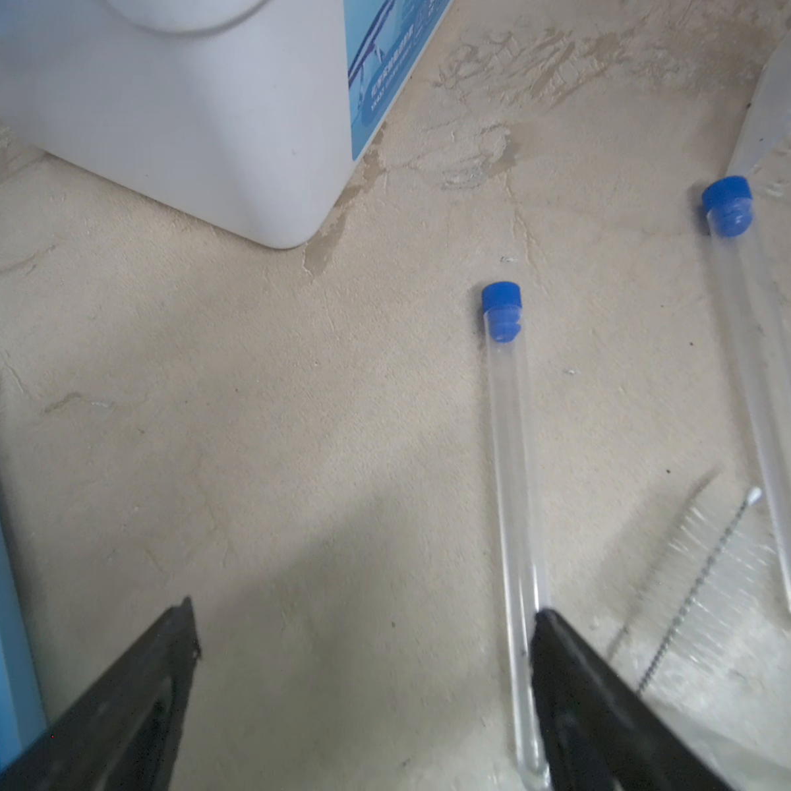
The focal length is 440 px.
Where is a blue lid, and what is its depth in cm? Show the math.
Pixel: (726, 199)
Edge pixels: (720, 179), (739, 235)
Size in pixels = √((739 - 720)² + (235 - 179)²) = 59 px
True size ≈ 2.3 cm
Depth = focal length × true size / size in pixels = 440 × 2.3 / 59 = 17.2 cm
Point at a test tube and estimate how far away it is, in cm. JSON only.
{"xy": [784, 449], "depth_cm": 15.6}
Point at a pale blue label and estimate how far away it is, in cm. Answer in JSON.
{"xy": [388, 26], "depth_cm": 17.4}
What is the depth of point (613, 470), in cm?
16.5
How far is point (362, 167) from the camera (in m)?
0.220
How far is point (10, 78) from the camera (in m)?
0.175
